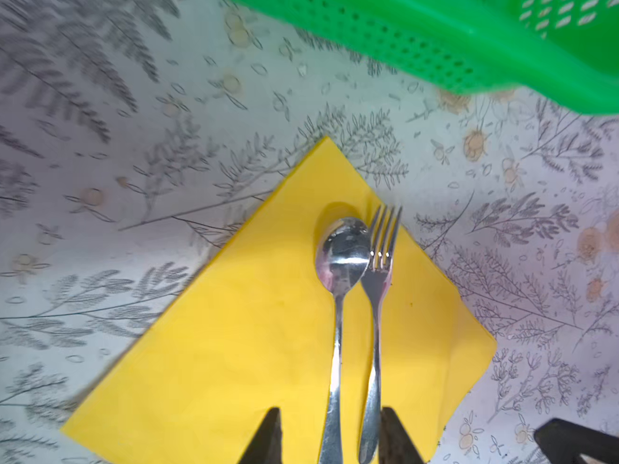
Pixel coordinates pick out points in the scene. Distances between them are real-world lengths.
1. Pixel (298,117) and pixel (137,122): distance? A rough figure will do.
approximately 83 millimeters
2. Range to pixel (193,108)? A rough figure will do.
approximately 174 millimeters
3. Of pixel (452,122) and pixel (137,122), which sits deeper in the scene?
pixel (452,122)
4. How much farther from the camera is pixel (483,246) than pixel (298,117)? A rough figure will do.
approximately 38 millimeters
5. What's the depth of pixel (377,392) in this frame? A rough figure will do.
approximately 203 millimeters
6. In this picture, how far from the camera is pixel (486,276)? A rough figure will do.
approximately 227 millimeters
